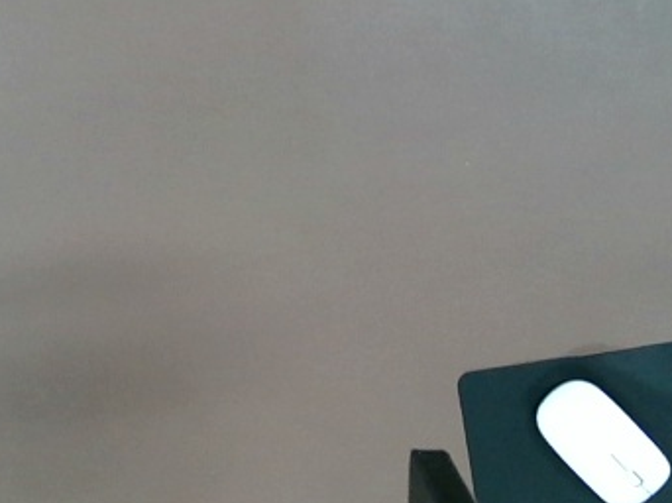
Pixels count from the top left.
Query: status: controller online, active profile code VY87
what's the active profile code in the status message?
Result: it's VY87
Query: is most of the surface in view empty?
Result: yes, most of it is bare.
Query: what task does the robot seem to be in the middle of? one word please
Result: unclear
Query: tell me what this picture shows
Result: a plain greyish-brown surface with a white computer mouse on a dark mouse pad in the bottom right corner, and a dark piece poking in at the bottom edge.
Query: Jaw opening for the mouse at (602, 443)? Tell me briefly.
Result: Measured across, the mouse at (602, 443) comes to 5.7cm.
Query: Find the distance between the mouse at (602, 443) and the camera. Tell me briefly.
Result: The depth of the mouse at (602, 443) is 56.7cm.
